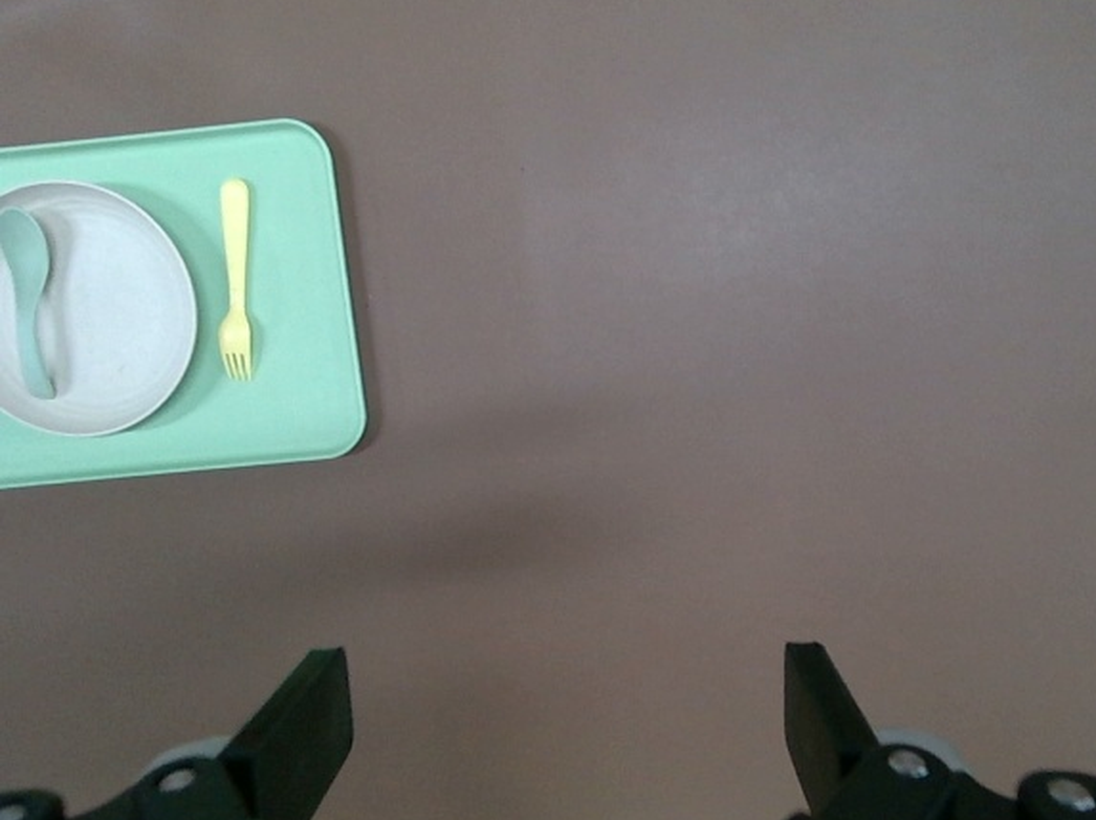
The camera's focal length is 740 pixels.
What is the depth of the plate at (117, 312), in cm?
58.4
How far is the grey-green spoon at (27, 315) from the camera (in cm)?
57.3
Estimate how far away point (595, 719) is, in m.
0.624
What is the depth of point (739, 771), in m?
0.626
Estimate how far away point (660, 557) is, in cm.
60.5
